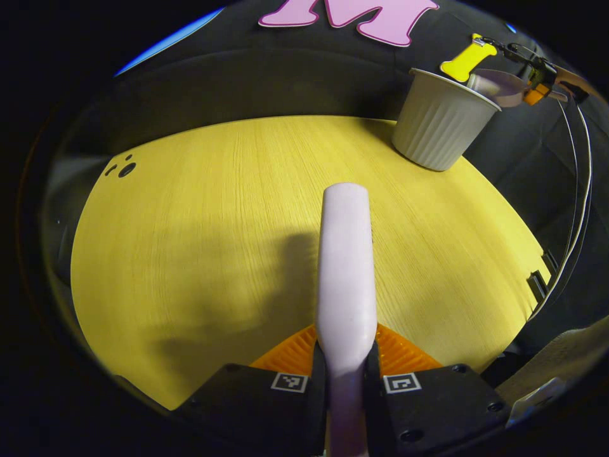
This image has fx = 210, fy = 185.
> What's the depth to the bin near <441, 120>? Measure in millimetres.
About 285 millimetres
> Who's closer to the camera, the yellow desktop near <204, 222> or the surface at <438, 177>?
The yellow desktop near <204, 222>
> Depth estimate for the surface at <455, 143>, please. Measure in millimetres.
About 313 millimetres
